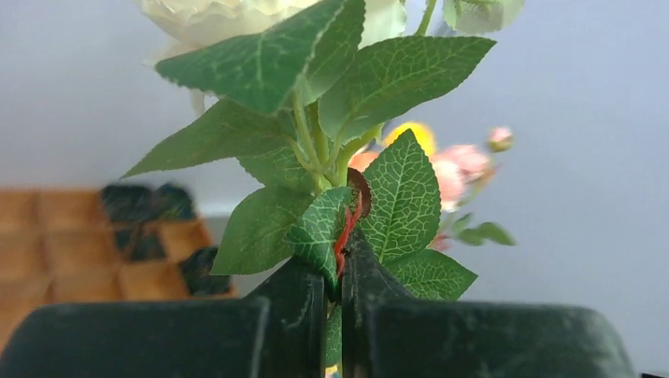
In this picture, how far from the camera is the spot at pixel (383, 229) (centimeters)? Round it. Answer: 15 cm or so.
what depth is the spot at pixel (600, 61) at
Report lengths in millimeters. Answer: Approximately 702 mm.
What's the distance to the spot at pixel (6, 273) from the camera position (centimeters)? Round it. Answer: 55 cm, roughly.
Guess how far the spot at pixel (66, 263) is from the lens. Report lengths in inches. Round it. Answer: It's roughly 24 in from the lens.
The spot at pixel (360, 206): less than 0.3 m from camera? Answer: Yes.
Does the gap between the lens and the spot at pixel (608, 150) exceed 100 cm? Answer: No.
